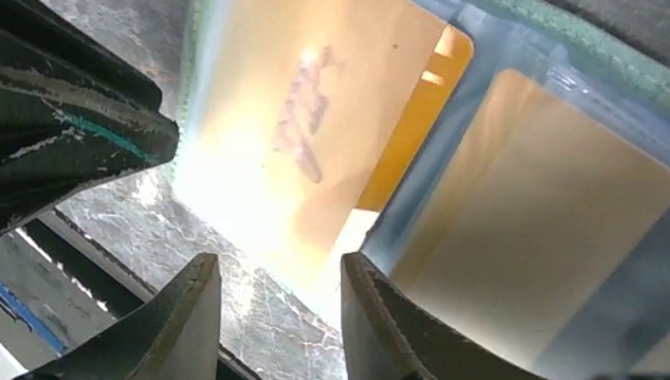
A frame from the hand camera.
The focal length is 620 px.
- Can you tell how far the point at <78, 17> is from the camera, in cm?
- 20.0 cm
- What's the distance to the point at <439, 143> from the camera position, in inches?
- 5.0 in
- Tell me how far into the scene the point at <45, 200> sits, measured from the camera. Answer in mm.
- 149 mm
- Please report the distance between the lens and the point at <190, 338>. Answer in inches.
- 3.8 in
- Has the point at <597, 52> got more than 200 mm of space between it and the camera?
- No
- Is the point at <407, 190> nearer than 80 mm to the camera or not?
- No
